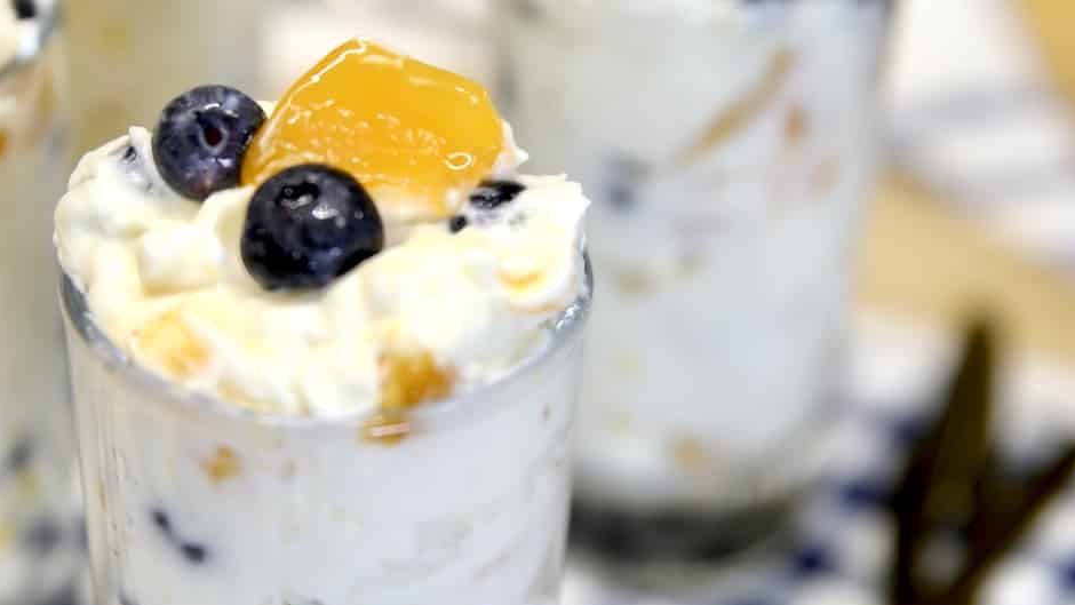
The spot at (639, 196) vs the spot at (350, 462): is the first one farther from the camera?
yes
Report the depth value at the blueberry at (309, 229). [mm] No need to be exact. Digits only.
323
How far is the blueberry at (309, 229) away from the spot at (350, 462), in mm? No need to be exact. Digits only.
23
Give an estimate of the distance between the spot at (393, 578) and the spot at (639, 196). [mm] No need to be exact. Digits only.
92
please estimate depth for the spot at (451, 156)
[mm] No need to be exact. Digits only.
337
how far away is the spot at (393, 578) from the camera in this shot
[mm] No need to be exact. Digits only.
336
